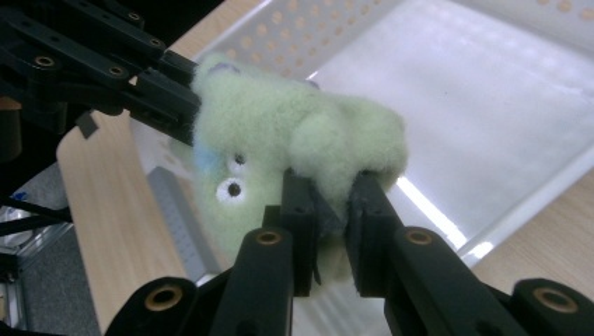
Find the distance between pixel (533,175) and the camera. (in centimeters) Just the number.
18.8

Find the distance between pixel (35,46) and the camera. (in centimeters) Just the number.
9.5

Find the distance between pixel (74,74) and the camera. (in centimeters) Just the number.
9.7

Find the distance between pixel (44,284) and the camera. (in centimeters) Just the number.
115.1

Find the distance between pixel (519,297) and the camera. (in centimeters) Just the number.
5.5

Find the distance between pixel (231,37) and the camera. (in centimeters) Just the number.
22.3

